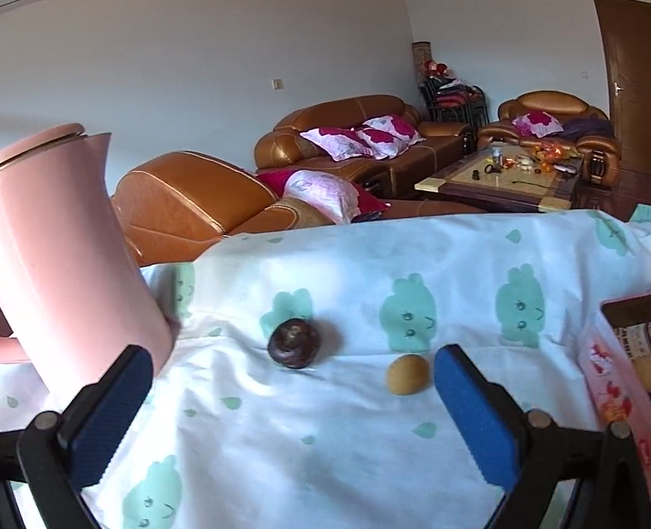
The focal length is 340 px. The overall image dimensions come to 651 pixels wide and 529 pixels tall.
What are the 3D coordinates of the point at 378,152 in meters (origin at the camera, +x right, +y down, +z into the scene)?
(0.409, -0.836, 2.423)

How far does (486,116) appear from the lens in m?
3.68

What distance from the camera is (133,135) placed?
1830 millimetres

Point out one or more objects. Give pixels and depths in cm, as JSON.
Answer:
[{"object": "dark fruit", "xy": [295, 343], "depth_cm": 24.1}, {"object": "brown fruit", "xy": [407, 374], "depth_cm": 20.2}]

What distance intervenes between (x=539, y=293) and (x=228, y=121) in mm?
2521

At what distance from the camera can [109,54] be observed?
5.040 feet

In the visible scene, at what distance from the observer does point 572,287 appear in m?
0.22

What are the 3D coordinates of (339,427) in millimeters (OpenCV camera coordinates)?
(10, 101, 193)

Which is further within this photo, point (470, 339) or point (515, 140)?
point (515, 140)

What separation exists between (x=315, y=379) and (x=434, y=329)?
9.7 centimetres

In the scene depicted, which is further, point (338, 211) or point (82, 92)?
point (82, 92)

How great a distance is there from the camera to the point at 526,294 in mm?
237

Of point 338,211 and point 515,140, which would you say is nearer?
point 338,211

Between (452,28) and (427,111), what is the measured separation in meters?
1.26

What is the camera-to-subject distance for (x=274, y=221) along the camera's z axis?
1.04 meters

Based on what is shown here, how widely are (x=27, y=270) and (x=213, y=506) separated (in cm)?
19.6

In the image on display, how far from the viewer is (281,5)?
235.3cm

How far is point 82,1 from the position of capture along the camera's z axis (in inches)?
49.25
